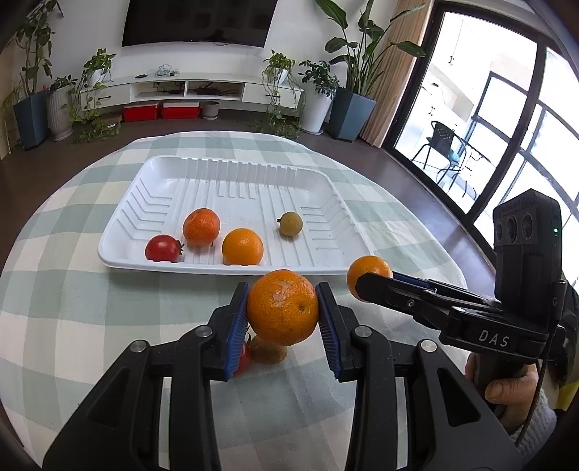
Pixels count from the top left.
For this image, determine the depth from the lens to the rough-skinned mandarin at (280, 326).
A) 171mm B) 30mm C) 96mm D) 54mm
C) 96mm

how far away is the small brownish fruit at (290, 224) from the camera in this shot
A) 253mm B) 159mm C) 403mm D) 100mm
A) 253mm

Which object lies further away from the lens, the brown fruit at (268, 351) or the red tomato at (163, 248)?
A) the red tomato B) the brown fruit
A) the red tomato

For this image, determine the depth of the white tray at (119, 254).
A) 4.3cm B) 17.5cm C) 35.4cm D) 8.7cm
B) 17.5cm

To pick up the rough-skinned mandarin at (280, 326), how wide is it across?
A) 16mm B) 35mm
B) 35mm

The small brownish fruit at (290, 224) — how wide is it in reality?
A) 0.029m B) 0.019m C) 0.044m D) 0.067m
A) 0.029m

